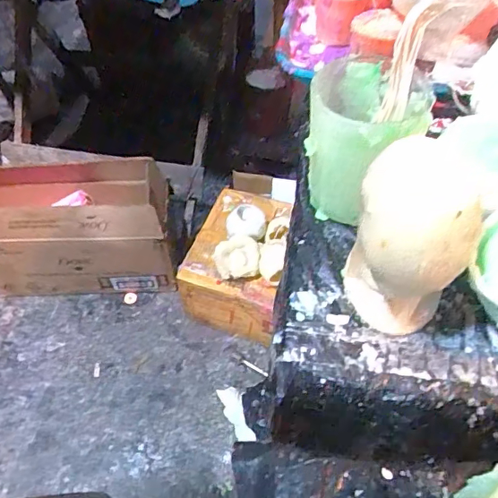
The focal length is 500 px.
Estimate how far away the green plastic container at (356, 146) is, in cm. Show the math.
Opposite edges: (353, 57), (353, 226)
Real span ≈ 11.3 cm
Span in pixels = 226 − 57 = 169 px
Distance from the camera = focal length × real span ÷ span in pixels = 500 × 11.3 ÷ 169 = 33.4 cm
